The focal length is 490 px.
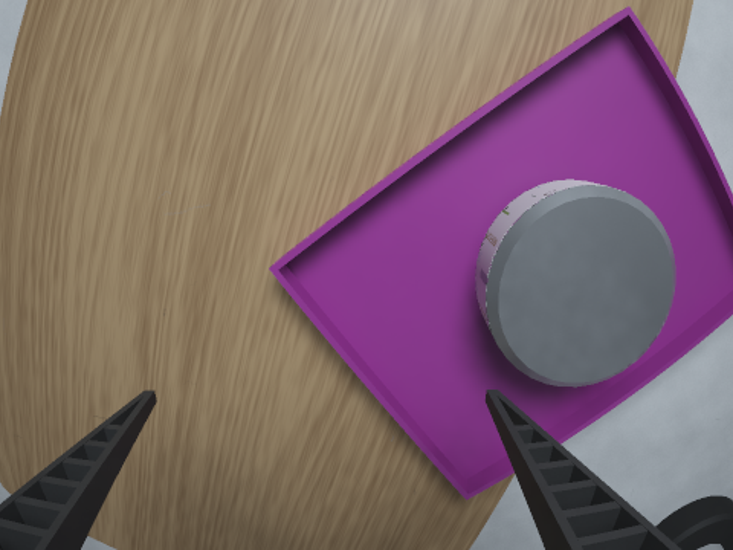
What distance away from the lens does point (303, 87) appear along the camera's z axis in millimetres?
201

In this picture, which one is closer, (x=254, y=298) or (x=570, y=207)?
(x=570, y=207)

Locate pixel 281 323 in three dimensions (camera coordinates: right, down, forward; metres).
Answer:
(-0.040, 0.023, 0.229)

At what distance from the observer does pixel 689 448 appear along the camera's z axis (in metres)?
0.241

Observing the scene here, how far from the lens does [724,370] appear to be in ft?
0.745

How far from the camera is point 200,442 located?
0.251m

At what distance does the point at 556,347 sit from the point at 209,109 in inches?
7.10

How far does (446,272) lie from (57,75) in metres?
0.218

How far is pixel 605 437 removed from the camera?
24.1cm

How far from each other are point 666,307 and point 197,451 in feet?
0.811

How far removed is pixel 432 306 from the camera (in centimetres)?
22.0

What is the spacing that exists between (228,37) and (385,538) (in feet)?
0.918

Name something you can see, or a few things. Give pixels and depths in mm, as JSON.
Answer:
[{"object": "tray", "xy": [443, 216], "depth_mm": 209}, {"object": "can", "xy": [574, 281], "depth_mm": 178}]

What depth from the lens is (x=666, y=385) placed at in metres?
0.231

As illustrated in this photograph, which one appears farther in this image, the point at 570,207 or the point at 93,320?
the point at 93,320

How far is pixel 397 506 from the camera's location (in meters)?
0.255

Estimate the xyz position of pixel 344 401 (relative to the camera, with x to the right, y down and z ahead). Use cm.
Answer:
(-1.1, 6.3, 23.8)
